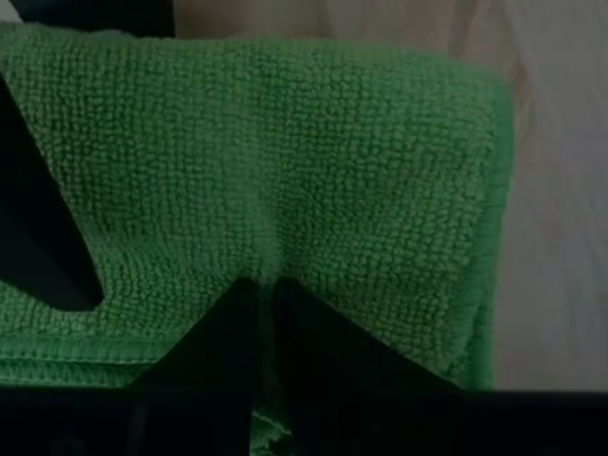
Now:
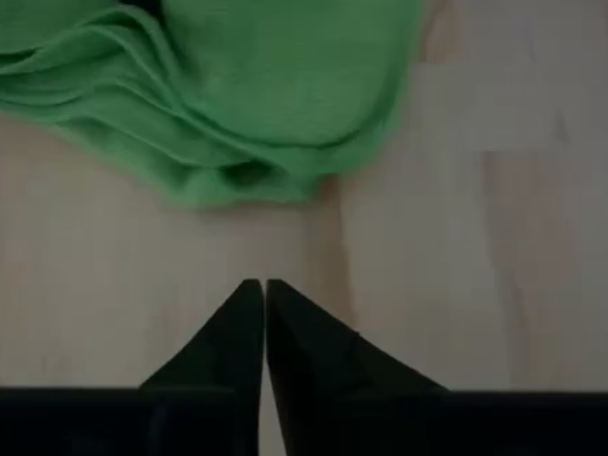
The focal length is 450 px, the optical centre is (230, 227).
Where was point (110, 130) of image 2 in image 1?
hidden
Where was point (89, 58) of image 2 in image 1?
hidden
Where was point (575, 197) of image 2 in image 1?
out of view
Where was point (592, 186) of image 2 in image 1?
out of view
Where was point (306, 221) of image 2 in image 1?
hidden
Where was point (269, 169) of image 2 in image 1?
hidden
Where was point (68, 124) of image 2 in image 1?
hidden
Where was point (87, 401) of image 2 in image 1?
on the gripper
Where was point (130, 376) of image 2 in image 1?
out of view
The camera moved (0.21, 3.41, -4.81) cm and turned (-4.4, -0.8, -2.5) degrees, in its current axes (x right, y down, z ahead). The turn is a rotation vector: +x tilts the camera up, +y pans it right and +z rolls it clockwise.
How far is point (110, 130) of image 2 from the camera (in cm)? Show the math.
Match in image 1: hidden, so can't triangulate
Estimated depth ≈ 16.6 cm
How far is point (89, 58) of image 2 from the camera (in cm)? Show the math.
Match in image 1: hidden, so can't triangulate
Estimated depth ≈ 16.0 cm
